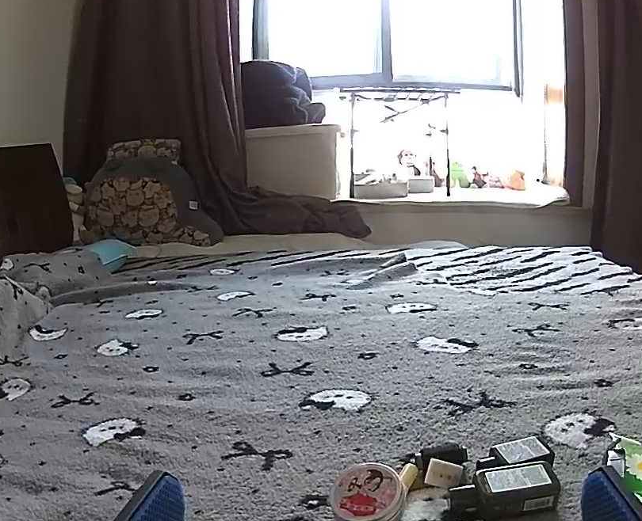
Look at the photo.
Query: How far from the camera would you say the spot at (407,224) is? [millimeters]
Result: 1839 mm.
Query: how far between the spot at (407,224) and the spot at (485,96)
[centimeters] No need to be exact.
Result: 103 cm.
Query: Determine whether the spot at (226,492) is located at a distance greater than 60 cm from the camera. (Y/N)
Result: N.
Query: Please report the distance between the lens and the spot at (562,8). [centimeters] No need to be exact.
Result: 164 cm.
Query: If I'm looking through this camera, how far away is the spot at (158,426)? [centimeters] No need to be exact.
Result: 58 cm.
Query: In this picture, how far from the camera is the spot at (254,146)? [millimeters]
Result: 1857 mm.
